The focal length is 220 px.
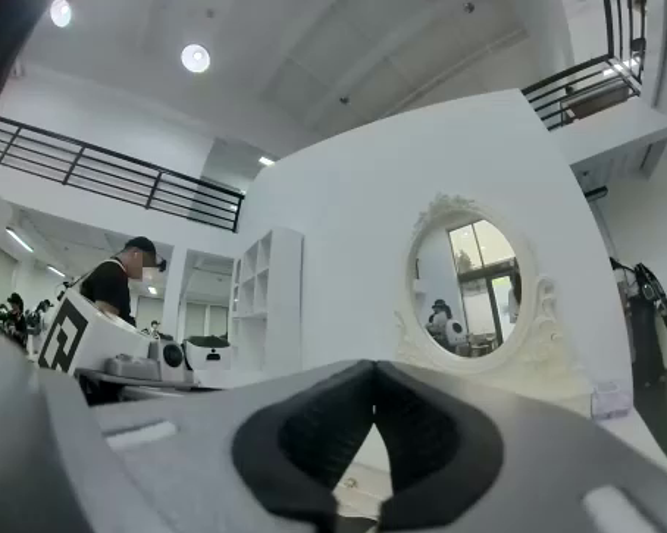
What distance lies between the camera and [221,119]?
402.2cm

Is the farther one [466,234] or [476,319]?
[466,234]

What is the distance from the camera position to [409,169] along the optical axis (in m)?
1.063

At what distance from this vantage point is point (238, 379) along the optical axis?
182.6 cm

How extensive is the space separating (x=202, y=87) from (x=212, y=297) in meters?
4.937

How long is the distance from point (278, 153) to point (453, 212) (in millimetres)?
4953

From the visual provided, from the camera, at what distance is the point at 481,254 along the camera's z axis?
28.21 inches

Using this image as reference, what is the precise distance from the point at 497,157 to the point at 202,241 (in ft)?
12.427

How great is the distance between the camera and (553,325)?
1.497ft

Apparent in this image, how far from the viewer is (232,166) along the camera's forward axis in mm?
4750

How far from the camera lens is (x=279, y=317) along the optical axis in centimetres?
150.7

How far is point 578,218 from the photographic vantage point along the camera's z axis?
17.30 inches

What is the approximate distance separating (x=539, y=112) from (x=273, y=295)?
367.5cm

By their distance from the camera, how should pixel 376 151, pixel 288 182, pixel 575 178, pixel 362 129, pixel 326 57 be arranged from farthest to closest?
1. pixel 326 57
2. pixel 288 182
3. pixel 362 129
4. pixel 376 151
5. pixel 575 178

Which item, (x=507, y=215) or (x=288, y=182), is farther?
(x=288, y=182)

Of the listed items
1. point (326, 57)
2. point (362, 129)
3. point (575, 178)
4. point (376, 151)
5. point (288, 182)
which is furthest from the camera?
point (326, 57)

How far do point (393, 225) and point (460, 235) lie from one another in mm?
369

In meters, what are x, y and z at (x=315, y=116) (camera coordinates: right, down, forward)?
(-0.590, -3.763, 4.978)

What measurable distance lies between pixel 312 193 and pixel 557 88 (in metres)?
3.430

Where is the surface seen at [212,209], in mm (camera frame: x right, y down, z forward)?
(-2186, -983, 3761)

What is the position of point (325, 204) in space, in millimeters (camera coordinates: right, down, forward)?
(-69, -465, 1648)

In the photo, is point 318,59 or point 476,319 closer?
point 476,319

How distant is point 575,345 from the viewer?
1.309ft
